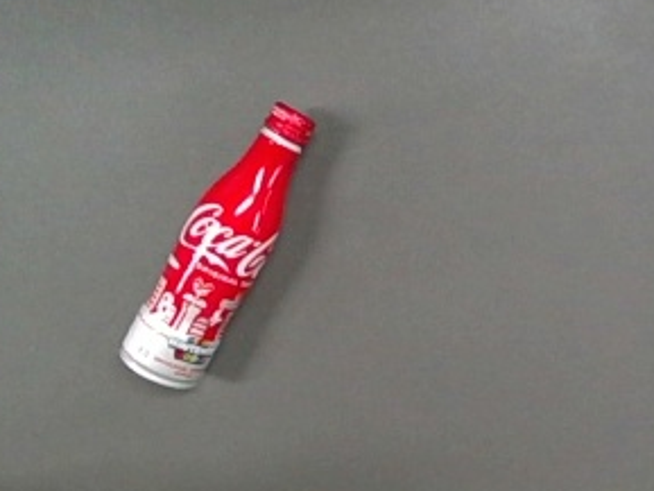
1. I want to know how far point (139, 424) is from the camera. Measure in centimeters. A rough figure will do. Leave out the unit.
62
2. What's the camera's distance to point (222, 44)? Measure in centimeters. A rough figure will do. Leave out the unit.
59
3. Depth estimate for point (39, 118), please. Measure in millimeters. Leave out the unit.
608
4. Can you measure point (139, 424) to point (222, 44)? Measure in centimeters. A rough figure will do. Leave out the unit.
26
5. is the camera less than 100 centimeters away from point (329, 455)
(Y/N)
Y.
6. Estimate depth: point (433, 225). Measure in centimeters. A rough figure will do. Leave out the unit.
58
